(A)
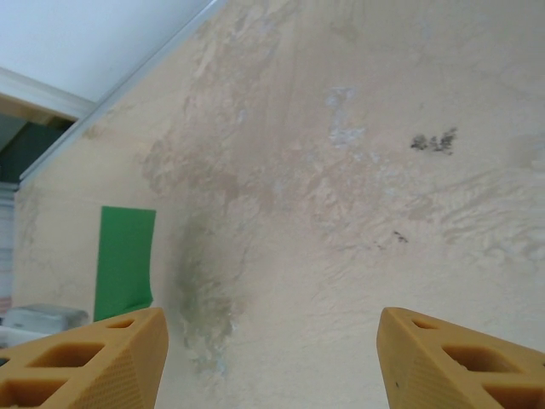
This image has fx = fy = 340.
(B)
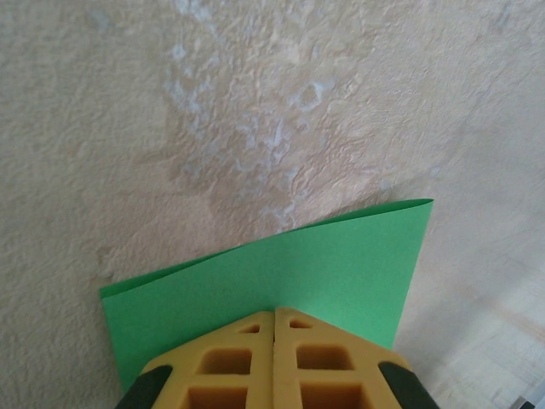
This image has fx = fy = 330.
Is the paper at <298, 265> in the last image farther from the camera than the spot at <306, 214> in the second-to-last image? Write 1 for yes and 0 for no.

0

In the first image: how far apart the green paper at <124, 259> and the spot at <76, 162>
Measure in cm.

34.4 cm

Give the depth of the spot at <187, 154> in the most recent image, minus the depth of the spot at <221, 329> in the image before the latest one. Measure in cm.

-27.6 cm

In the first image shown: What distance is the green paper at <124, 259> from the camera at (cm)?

32.1 cm

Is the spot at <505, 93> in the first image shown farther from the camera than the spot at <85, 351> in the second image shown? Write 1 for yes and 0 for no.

1

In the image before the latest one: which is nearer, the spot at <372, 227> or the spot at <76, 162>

the spot at <372, 227>

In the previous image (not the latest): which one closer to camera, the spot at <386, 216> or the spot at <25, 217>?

the spot at <386, 216>

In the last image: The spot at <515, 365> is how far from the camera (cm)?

32.3 cm

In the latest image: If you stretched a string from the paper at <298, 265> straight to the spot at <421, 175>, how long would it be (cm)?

5.4 cm

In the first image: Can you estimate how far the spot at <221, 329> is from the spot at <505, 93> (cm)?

31.2 cm

